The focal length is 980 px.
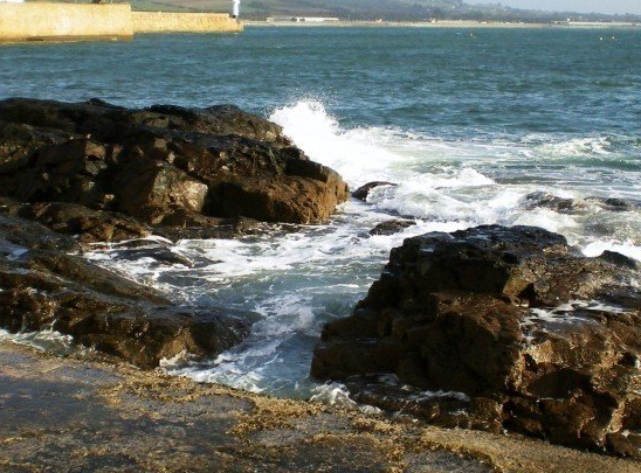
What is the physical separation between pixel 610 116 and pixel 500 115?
2.93m

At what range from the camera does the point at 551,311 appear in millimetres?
6227

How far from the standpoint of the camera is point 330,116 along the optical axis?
2393 centimetres

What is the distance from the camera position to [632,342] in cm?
589

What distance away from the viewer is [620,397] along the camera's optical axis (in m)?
5.32

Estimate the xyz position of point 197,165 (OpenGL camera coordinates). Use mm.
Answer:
(-1461, 843, -11660)

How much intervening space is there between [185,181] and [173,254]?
2.01m

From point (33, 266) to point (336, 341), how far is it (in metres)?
2.70

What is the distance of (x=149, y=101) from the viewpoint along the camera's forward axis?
2690 cm

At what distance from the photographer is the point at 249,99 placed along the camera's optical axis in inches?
1127

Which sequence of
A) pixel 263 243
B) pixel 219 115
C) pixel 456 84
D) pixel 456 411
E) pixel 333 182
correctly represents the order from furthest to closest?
pixel 456 84 → pixel 219 115 → pixel 333 182 → pixel 263 243 → pixel 456 411

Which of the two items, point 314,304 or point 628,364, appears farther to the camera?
point 314,304

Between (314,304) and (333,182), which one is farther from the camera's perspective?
(333,182)

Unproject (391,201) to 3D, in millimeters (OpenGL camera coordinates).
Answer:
(929, 459, -12916)

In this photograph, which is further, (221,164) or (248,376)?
(221,164)

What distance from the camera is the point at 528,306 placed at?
630 cm

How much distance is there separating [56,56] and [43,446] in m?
49.7

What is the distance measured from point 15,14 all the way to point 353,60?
873 inches

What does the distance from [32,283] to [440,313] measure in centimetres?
302

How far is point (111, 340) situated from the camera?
6423 millimetres

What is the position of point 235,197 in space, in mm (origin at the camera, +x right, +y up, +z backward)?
(-978, 444, -11349)

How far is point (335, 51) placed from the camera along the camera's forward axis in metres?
67.7

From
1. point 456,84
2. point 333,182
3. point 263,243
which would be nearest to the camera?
point 263,243
